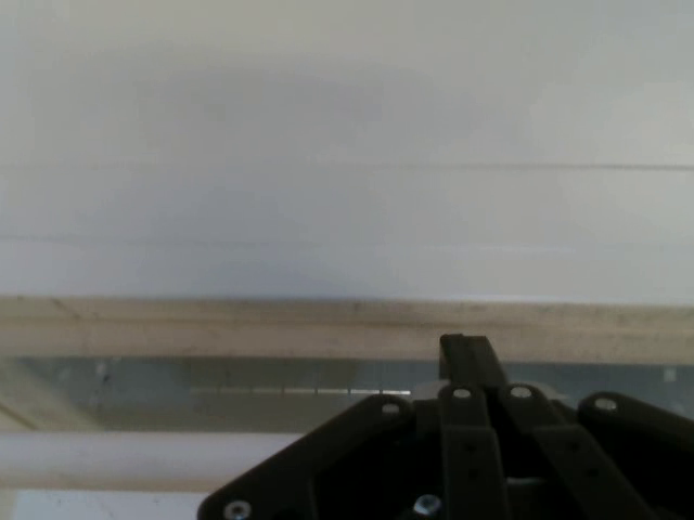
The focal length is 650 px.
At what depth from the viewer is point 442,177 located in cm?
26.8

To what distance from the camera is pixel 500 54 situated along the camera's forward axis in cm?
29.1

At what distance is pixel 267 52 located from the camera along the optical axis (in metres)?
0.291

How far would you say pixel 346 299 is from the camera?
9.45 inches

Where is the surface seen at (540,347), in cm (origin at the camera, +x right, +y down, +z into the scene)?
(7.6, 3.5, 26.1)

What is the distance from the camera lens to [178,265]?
0.246 m

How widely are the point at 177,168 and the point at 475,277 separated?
5.10 inches

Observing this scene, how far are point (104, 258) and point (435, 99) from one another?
15.0 cm

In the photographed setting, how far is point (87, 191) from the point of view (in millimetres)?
268

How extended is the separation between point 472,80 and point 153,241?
150 millimetres

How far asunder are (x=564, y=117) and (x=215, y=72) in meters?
0.151

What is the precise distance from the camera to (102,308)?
0.244 m

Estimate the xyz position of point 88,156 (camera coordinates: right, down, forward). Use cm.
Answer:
(-10.8, -4.3, 27.5)

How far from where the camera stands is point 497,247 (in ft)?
0.820

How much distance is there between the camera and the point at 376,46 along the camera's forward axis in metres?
0.294

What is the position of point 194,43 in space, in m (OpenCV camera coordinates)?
(-0.068, -0.095, 0.292)

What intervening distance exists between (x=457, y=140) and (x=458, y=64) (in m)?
0.038

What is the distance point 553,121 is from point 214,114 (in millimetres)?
144
